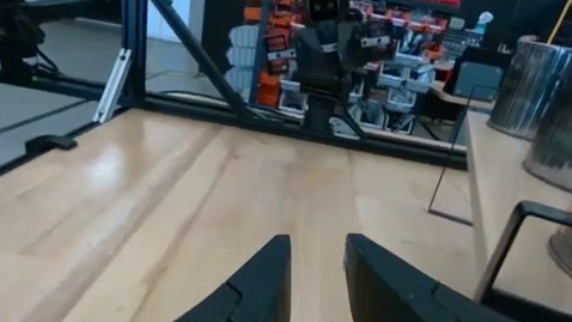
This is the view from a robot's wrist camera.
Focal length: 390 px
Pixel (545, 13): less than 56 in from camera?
No
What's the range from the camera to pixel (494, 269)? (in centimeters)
About 14.4 cm from the camera.
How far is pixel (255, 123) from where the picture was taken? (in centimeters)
The camera is 74.6 cm from pixel (255, 123).
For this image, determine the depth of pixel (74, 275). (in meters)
Roughly 0.313 m from the viewpoint.
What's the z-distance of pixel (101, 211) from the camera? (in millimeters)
About 407 mm.
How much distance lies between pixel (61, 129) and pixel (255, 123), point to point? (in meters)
Roughly 0.328 m.
